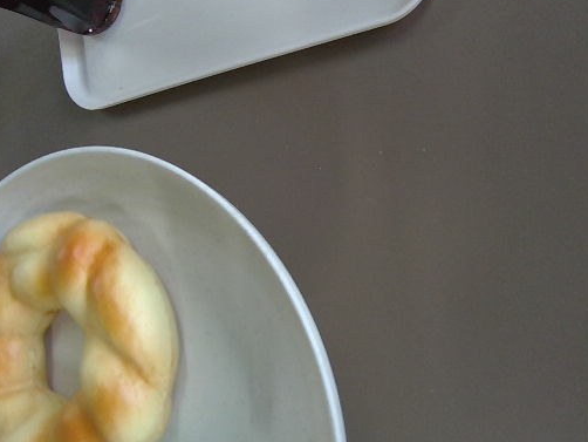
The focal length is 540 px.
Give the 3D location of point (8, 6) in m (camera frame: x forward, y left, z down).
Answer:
(0.360, 0.193, -0.145)

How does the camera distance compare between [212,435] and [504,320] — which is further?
[504,320]

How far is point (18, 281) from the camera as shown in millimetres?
233

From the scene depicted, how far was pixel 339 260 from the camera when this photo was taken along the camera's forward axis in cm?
35.3

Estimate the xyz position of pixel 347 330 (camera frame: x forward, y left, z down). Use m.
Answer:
(0.354, -0.034, 0.070)

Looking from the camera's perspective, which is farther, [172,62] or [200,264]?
[172,62]

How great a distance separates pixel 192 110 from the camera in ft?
1.312

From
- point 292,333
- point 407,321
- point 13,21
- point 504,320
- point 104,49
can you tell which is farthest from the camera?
point 13,21

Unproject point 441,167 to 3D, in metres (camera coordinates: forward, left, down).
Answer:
(0.318, -0.087, -0.032)

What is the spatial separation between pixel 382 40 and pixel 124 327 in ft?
0.759

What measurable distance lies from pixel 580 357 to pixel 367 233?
0.440 ft

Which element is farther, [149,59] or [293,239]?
[149,59]

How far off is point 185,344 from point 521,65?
22.9cm

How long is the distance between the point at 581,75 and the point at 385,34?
11.2 cm

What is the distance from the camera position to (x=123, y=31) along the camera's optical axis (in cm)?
42.3

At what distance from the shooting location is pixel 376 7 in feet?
1.071

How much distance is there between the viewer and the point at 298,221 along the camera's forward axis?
1.197 feet

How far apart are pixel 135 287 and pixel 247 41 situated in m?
0.231

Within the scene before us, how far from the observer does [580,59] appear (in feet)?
0.920

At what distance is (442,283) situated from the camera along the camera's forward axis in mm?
323

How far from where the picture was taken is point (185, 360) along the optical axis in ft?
0.674

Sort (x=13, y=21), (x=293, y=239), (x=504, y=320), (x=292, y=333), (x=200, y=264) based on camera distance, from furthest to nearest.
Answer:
(x=13, y=21)
(x=293, y=239)
(x=504, y=320)
(x=200, y=264)
(x=292, y=333)

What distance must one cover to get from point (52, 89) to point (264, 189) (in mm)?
232
